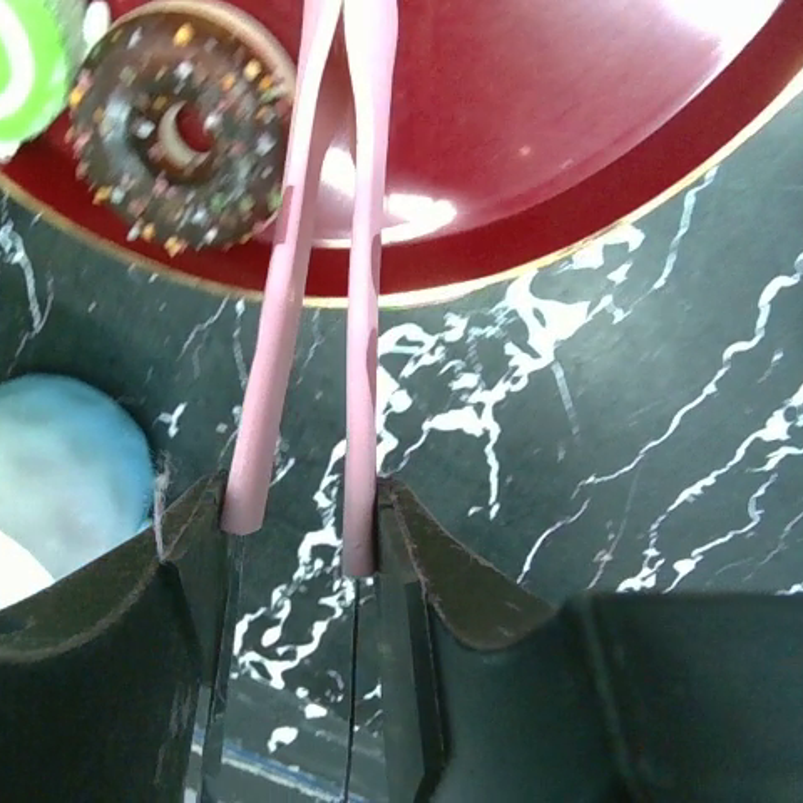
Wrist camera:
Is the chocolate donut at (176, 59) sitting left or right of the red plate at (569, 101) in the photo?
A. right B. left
B
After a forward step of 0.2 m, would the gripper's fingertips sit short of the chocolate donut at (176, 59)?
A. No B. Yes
A
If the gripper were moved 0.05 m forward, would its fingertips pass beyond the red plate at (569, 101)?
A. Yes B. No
B
